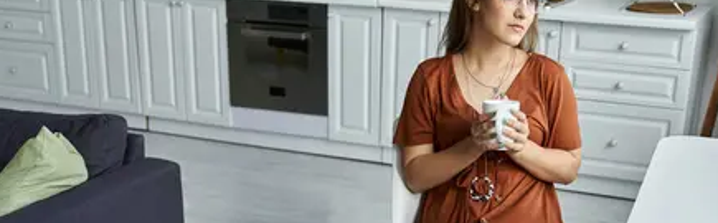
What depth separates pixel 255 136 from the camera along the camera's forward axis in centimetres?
426

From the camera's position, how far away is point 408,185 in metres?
1.78

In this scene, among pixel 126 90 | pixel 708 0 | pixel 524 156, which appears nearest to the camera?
pixel 524 156

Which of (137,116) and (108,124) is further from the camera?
(137,116)

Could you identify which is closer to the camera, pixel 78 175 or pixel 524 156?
pixel 524 156

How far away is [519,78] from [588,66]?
183 centimetres

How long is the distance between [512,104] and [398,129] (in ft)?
1.14

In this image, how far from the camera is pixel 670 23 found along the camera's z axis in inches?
128

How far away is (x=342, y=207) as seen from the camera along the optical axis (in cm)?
347

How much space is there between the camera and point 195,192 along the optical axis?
12.0ft

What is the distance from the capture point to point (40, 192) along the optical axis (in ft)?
6.85

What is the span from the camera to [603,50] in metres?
3.41

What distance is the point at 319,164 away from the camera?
4.00 meters

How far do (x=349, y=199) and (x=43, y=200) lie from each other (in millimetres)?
1670

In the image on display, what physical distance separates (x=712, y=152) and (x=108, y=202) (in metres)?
1.40

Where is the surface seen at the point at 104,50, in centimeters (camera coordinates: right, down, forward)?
(-127, -30, 439)

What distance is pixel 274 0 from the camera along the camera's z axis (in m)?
3.89

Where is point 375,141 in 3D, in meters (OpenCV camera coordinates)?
(0.07, 0.13, 3.93)

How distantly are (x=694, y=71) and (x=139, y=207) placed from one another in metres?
2.21

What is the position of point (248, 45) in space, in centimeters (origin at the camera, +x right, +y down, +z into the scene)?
(-51, -30, 403)

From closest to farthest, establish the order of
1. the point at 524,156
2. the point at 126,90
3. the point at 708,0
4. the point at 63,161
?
the point at 524,156
the point at 63,161
the point at 708,0
the point at 126,90

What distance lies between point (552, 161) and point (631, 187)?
2.05 meters

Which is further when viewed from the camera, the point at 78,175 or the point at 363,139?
the point at 363,139
